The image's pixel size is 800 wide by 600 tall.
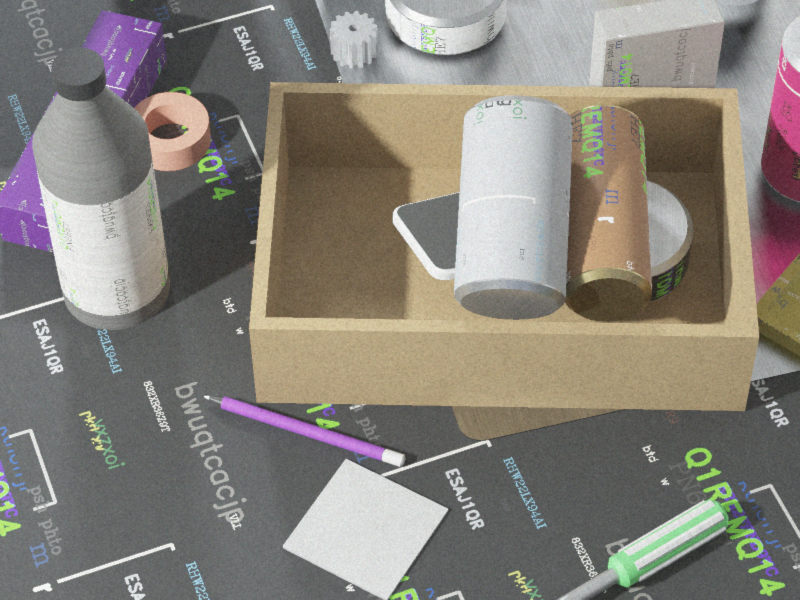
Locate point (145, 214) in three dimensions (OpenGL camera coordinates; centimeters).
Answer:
(-15.4, 5.2, -135.2)

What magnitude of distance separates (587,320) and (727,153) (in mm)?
137

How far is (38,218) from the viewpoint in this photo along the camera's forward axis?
56.33 inches

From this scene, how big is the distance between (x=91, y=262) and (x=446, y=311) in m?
0.23

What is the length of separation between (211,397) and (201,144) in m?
0.20

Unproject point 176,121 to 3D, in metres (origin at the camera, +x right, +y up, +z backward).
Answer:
(-0.152, 0.122, -1.523)

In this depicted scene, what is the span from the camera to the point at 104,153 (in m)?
1.30

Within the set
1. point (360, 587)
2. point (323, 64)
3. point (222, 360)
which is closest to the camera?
point (360, 587)

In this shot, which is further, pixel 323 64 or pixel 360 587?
pixel 323 64

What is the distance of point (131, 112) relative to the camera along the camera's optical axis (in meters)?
1.32

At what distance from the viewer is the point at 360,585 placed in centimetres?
129.7

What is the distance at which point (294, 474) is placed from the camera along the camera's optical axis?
1.35 m

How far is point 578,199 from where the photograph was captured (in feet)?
4.44

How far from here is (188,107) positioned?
1.51 m

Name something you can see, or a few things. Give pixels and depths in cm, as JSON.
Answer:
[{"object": "tile", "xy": [366, 529], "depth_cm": 132.1}, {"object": "pen", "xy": [309, 430], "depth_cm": 135.9}]

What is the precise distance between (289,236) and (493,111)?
0.19m

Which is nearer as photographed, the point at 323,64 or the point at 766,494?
the point at 766,494

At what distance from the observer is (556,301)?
1.31 metres
